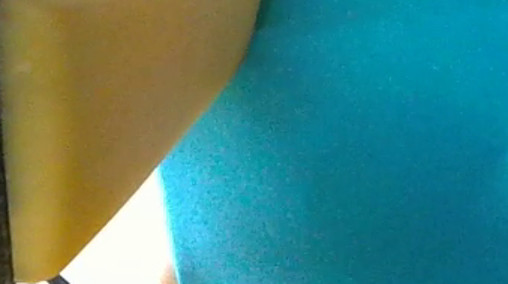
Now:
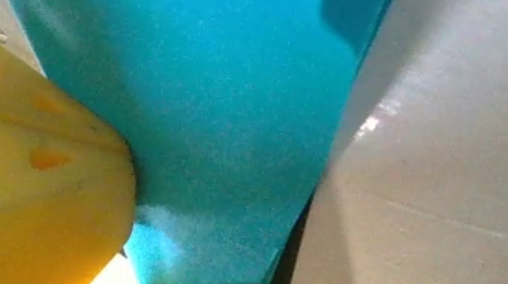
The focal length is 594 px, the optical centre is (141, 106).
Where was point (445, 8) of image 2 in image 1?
out of view
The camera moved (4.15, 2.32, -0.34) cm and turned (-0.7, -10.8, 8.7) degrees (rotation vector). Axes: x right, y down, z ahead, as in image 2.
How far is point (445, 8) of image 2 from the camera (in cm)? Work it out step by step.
Same point in image 1: out of view, so can't triangulate
Depth ≈ 4.7 cm
